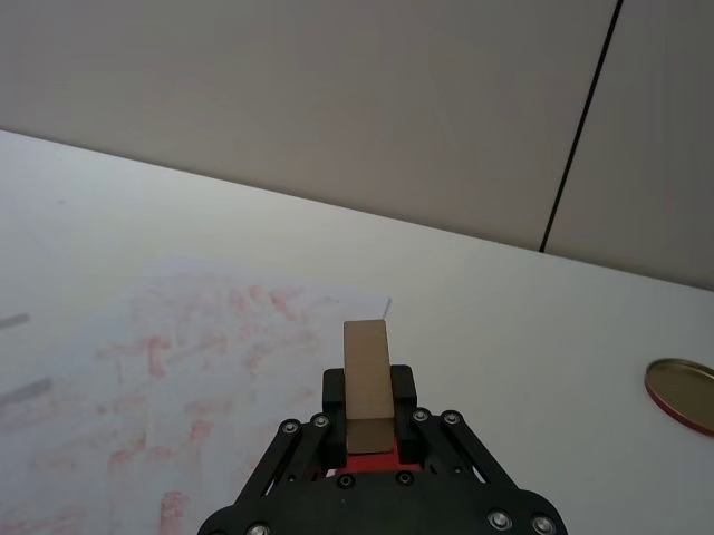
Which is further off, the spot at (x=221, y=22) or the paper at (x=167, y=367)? spot at (x=221, y=22)
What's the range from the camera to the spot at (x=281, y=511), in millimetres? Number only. 101
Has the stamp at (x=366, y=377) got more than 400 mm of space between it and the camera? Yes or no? No.
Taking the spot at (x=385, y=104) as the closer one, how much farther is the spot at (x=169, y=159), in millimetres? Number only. 125
